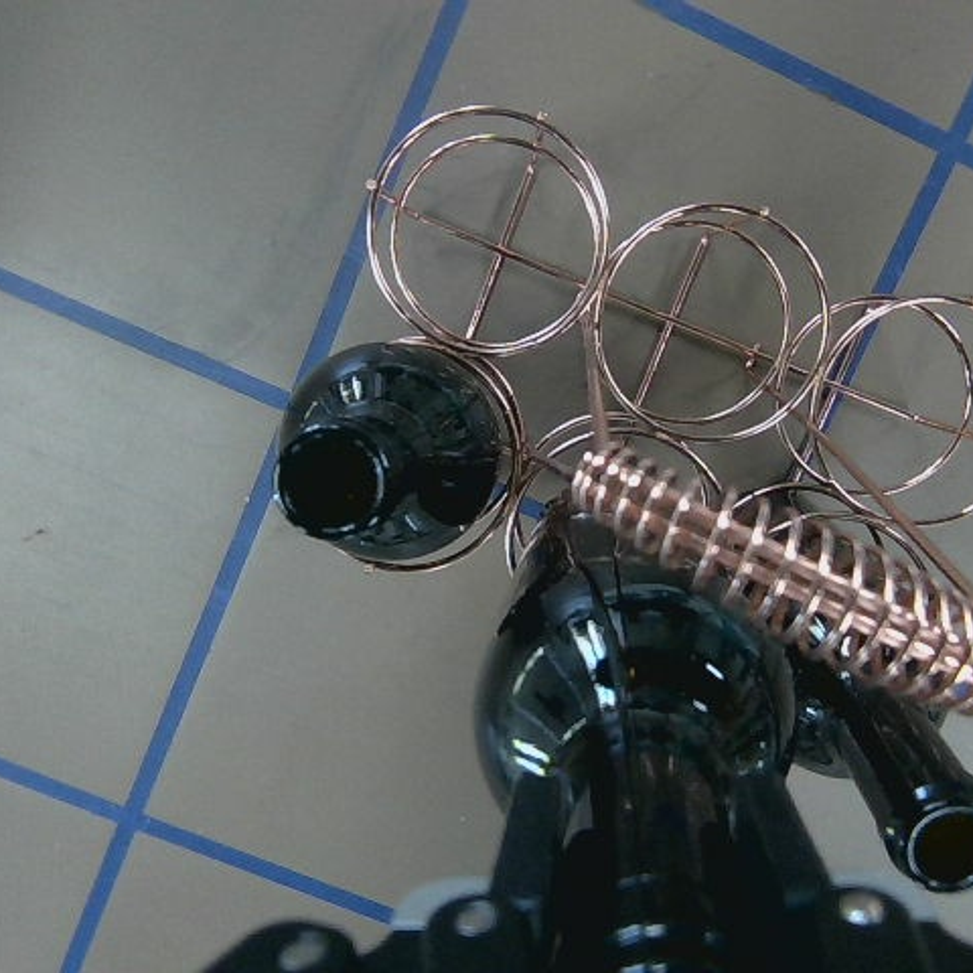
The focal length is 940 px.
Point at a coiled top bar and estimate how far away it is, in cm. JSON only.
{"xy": [838, 576], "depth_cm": 15.7}
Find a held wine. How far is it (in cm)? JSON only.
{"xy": [635, 708], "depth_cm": 17.1}
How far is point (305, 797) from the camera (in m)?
0.494
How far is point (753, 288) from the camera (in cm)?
45.0
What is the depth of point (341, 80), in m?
0.428
